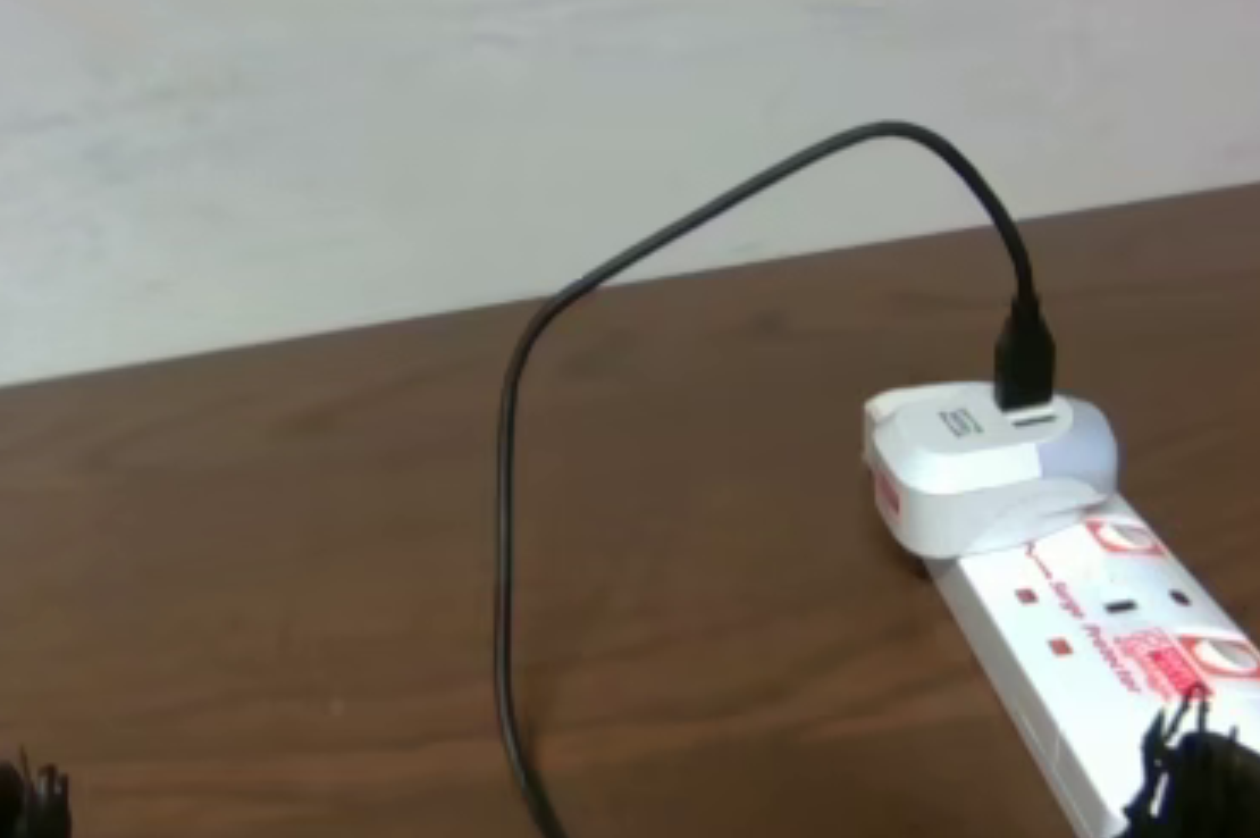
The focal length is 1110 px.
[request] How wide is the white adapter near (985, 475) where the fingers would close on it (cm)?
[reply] Just about 7.6 cm.
